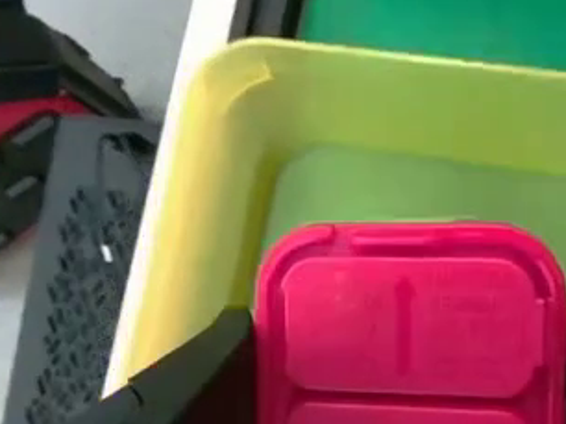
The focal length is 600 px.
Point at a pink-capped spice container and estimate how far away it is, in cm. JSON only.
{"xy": [415, 310], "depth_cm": 9.1}
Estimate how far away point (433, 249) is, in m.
0.091
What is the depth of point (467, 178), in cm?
21.2
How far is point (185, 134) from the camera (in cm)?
16.1
